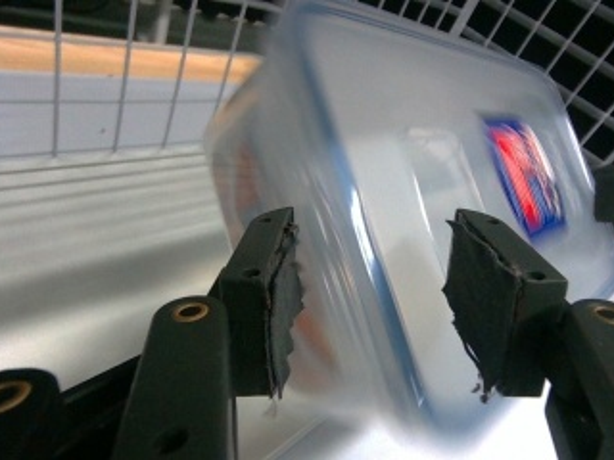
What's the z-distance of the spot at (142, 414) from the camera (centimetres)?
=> 5.2 cm
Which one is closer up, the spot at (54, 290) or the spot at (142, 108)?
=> the spot at (54, 290)
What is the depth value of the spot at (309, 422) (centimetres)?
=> 15.8 cm
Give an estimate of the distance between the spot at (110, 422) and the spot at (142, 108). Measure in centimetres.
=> 22.3 cm
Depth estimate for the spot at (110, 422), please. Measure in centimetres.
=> 6.4 cm
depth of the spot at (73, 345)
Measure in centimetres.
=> 13.8 cm
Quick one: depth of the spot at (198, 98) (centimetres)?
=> 28.4 cm
